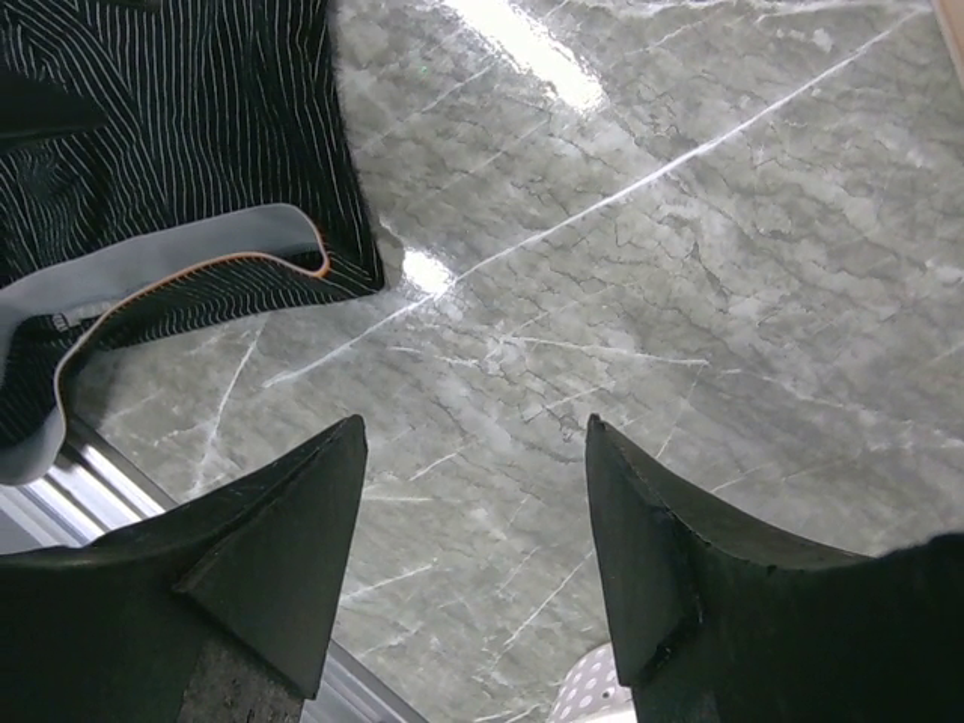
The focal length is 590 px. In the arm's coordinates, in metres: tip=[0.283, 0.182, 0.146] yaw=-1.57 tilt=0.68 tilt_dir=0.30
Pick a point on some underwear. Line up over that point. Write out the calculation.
Underwear: at (166, 121)
Where the gripper would land: (553, 334)
Error right in the picture ≈ -0.194 m
Error up in the picture ≈ 0.101 m
Picture right, in the arm's axes = (cos(yaw), sin(yaw)) = (cos(-1.57), sin(-1.57)) = (0.001, -1.000)
Picture up, in the arm's axes = (-sin(yaw), cos(yaw)) = (1.000, 0.001)
Move = error right * picture right + error up * picture up = -0.194 * (0.001, -1.000) + 0.101 * (1.000, 0.001) = (0.101, 0.194) m
Target = tip + move = (0.283, 0.182) + (0.101, 0.194) = (0.384, 0.376) m
Distance to move = sqrt(0.101^2 + 0.194^2) = 0.219 m
Lined up before the move (within 0.02 m)? 0.219 >= 0.02, so no
